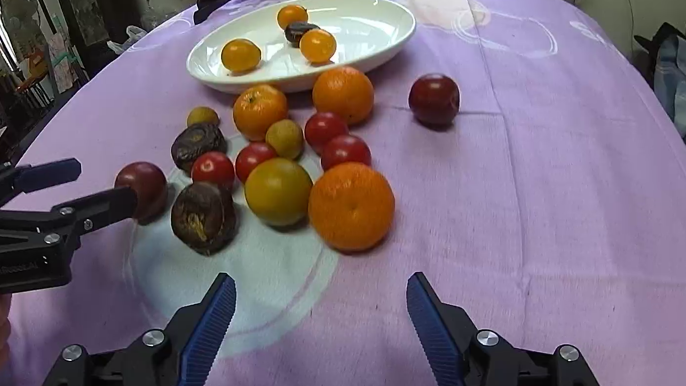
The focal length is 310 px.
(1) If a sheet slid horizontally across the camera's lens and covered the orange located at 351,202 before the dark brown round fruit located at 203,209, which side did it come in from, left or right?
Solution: right
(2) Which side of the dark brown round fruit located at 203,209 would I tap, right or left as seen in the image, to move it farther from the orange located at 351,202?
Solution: right
